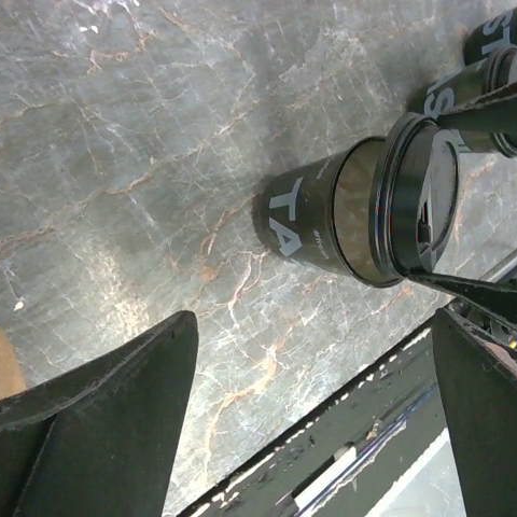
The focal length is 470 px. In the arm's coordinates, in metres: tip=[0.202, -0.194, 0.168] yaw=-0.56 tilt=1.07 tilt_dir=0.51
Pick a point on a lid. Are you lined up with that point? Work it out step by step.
Lid: pixel (414, 185)
Spot straight below the gripper: (132, 293)
Offset right in the image ≈ 0.082 m
Offset up in the image ≈ 0.053 m
Image right, in the arm's axes = (cos(yaw), sin(yaw)) = (cos(-0.56), sin(-0.56)) = (0.847, -0.531)
Image up, in the arm's axes = (-sin(yaw), cos(yaw)) = (0.531, 0.847)
Move = offset right × image right + offset up × image up = 0.082 × (0.847, -0.531) + 0.053 × (0.531, 0.847) = (0.098, 0.001) m
Target = tip + move = (0.202, -0.194) + (0.098, 0.001) = (0.300, -0.193) m
Length of the move = √(0.098² + 0.001²) = 0.098 m
Lined up (within 0.02 m)? 0.098 ≥ 0.02, so no
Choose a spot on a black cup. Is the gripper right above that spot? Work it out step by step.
Black cup: pixel (353, 214)
Spot straight below the gripper: (132, 293)
Offset right in the image ≈ 0.074 m
Offset up in the image ≈ 0.042 m
Image right, in the arm's axes = (cos(yaw), sin(yaw)) = (cos(-0.56), sin(-0.56)) = (0.847, -0.531)
Image up, in the arm's axes = (-sin(yaw), cos(yaw)) = (0.531, 0.847)
Move = offset right × image right + offset up × image up = 0.074 × (0.847, -0.531) + 0.042 × (0.531, 0.847) = (0.085, -0.004) m
Target = tip + move = (0.202, -0.194) + (0.085, -0.004) = (0.287, -0.198) m
Length of the move = √(0.085² + (-0.004)²) = 0.085 m
Lined up (within 0.02 m)? 0.085 ≥ 0.02, so no
